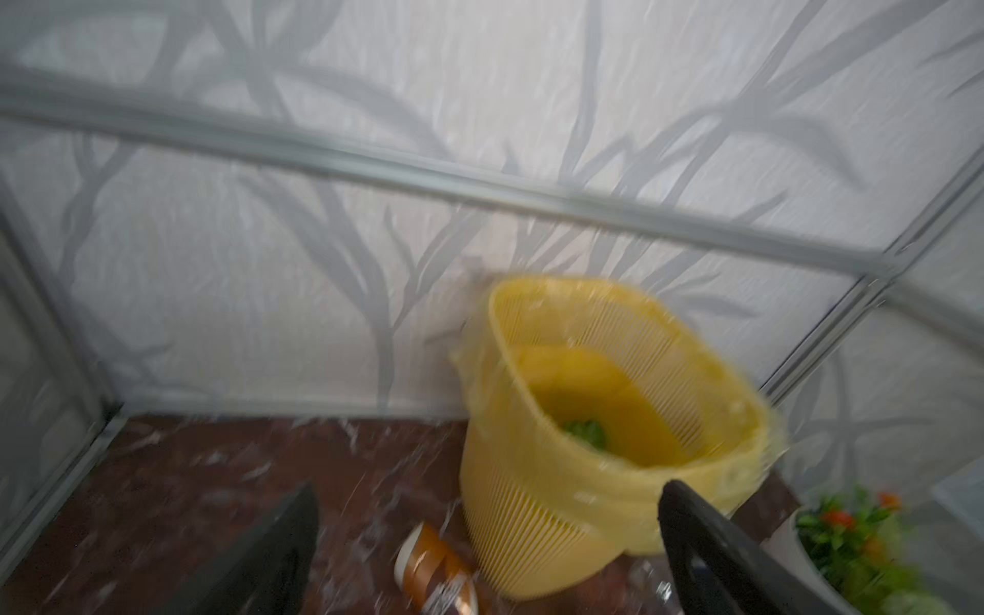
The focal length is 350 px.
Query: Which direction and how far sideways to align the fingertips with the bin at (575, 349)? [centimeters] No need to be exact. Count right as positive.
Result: 13
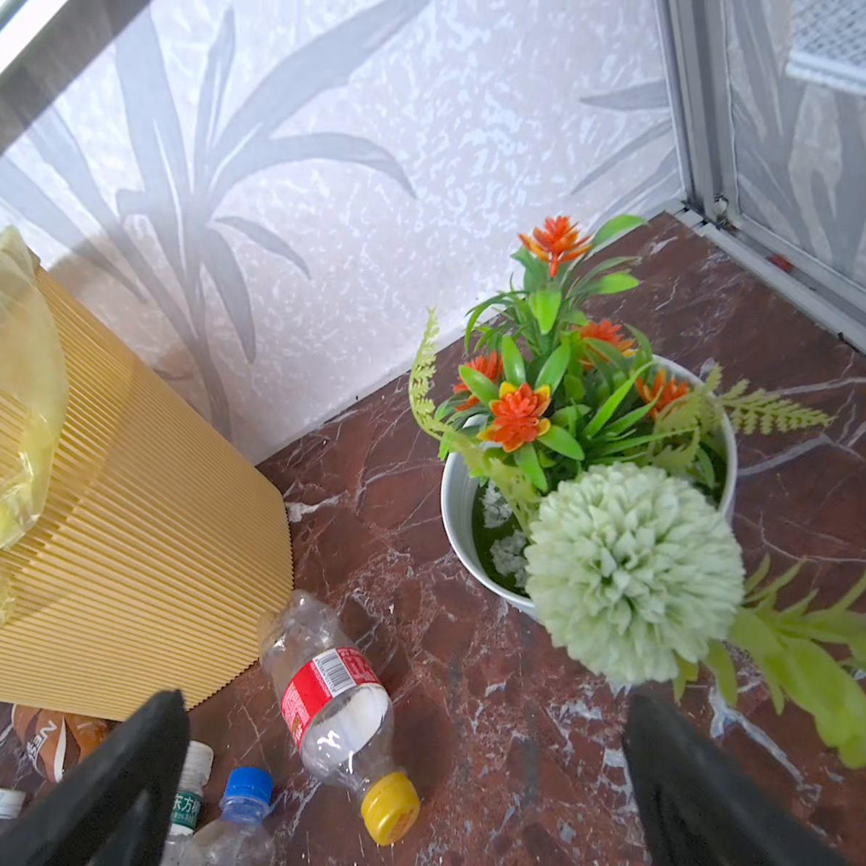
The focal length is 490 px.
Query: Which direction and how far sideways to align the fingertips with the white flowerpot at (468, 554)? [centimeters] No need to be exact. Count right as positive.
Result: 4
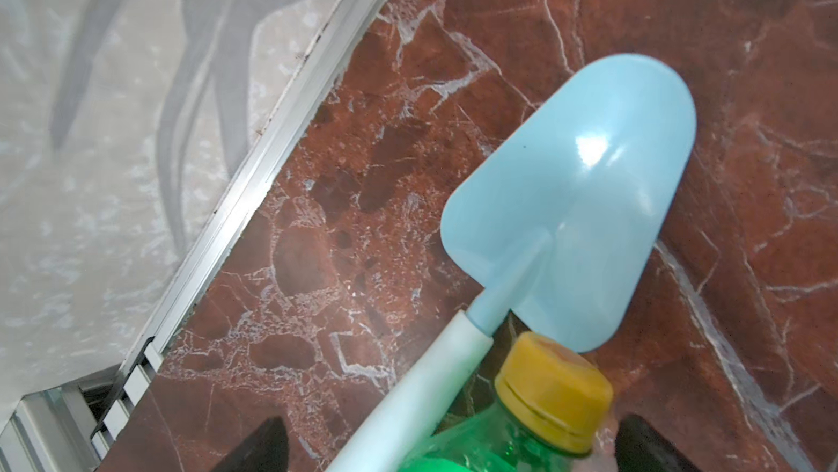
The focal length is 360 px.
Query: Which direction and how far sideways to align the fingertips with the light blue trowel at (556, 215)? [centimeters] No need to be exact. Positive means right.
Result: 4
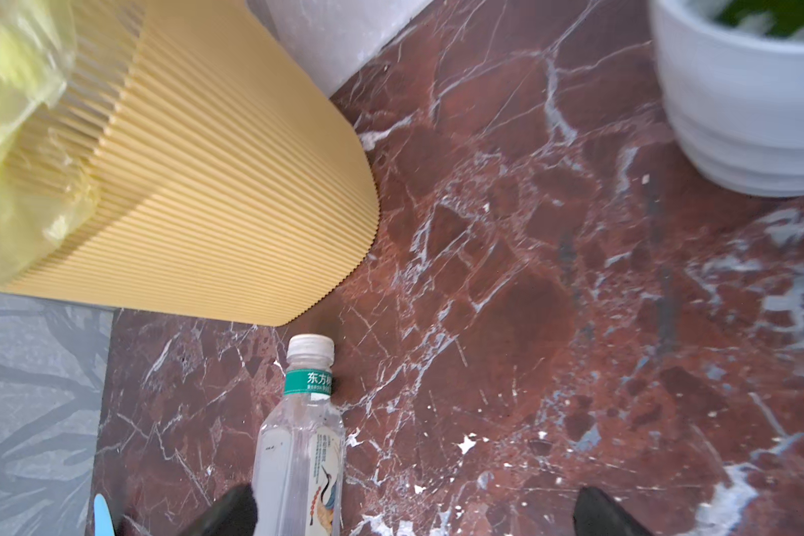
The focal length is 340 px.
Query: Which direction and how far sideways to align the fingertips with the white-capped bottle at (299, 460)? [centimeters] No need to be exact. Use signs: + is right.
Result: -8
